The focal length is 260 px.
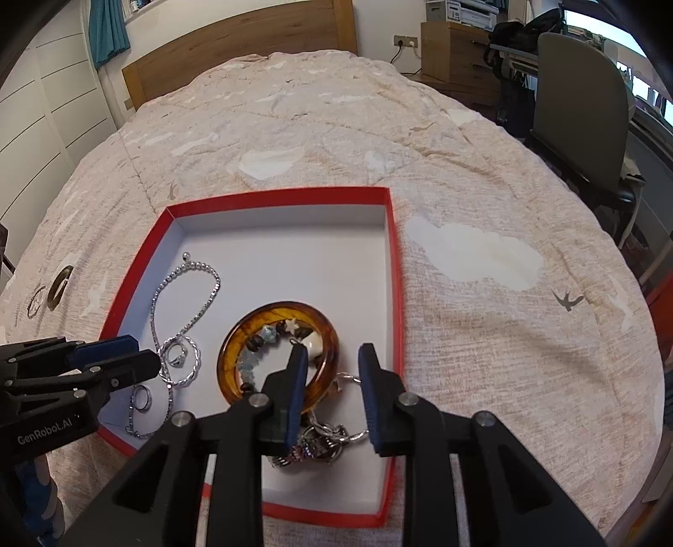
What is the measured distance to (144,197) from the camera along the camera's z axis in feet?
0.979

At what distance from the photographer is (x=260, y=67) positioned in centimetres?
86.0

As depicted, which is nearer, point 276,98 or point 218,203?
point 218,203

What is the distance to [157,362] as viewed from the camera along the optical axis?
0.426 feet

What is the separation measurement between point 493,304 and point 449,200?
11.5 cm

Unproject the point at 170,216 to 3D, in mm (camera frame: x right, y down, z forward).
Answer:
(-155, -64, 206)

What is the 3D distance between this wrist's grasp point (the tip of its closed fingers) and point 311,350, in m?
0.020

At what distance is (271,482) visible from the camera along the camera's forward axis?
0.109m

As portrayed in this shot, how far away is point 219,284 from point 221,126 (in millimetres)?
476

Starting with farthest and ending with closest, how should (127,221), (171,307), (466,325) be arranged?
1. (127,221)
2. (171,307)
3. (466,325)

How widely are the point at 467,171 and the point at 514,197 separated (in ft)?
0.198

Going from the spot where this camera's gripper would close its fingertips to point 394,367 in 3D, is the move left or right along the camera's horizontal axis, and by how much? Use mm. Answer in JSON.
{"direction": "right", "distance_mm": 29}

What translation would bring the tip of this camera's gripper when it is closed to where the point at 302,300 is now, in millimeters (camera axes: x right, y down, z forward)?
(-22, -25, 44)

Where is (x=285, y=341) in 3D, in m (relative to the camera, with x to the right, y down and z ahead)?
(-0.030, 0.036, 0.156)

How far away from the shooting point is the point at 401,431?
0.067m

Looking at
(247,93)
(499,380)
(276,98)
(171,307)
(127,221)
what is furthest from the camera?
(247,93)

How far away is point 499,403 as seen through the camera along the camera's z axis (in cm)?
10.9

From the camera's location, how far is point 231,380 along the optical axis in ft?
0.439

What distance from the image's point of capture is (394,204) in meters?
0.212

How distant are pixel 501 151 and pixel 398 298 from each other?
29.9 cm

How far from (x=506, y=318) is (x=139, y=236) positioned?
0.361 metres

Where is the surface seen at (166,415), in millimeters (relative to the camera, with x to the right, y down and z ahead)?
(-113, 90, 133)

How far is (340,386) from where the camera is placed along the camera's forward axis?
139 mm

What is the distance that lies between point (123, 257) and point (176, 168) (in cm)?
20.1

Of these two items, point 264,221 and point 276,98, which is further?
point 276,98

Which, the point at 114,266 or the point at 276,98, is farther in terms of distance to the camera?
the point at 276,98

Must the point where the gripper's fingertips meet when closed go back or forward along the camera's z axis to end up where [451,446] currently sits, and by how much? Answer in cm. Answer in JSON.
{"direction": "back", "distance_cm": 6.8}
